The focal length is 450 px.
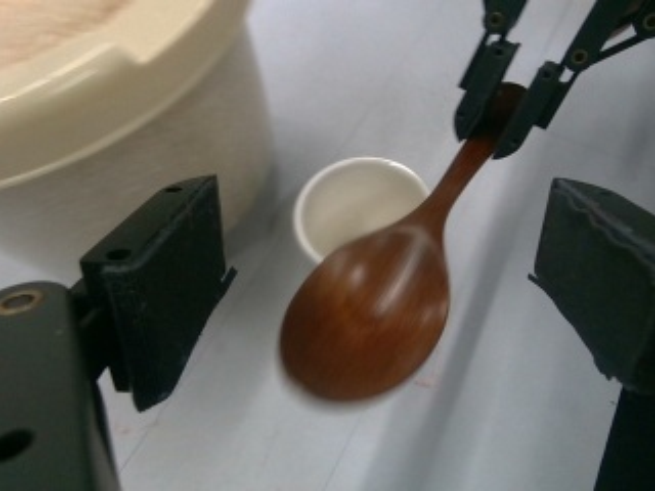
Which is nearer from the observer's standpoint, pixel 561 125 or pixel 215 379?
pixel 215 379

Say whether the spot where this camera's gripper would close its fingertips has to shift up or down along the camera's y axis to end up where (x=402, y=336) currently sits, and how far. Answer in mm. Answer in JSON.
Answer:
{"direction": "down", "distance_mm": 32}

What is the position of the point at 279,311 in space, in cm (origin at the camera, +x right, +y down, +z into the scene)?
(-2.7, 3.8, 25.5)

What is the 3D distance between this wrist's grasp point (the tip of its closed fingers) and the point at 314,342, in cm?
4.4

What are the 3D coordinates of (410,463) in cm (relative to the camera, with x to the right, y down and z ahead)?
(4.0, 10.5, 21.0)

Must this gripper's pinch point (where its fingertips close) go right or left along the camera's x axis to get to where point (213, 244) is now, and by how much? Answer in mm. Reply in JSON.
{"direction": "left", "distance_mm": 37}

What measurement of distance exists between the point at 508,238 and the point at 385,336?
0.158m

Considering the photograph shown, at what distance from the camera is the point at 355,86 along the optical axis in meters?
0.326

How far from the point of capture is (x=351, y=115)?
0.314 m

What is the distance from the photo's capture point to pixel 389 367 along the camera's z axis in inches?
5.22

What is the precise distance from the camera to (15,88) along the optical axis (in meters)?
0.133

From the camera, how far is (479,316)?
23.8 centimetres

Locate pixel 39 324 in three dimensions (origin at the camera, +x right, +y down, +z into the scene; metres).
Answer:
(-0.043, 0.012, 0.069)

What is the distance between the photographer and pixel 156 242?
0.082m

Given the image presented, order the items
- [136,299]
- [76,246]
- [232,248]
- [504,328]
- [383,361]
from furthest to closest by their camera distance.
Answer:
[232,248] → [504,328] → [76,246] → [383,361] → [136,299]

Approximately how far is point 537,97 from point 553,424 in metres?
0.154

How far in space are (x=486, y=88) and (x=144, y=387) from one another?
0.537ft

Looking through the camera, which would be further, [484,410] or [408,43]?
[408,43]

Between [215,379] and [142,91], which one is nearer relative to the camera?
[142,91]

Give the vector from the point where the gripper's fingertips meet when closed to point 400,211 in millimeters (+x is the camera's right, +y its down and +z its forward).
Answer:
(27, -13, 120)

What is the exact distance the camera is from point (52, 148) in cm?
14.3

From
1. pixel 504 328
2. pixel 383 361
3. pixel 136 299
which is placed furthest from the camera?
pixel 504 328

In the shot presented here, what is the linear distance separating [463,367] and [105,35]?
209mm

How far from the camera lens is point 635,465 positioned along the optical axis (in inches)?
7.93

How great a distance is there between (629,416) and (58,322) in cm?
24.6

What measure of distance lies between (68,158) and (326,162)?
0.174m

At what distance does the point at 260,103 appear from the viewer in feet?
0.817
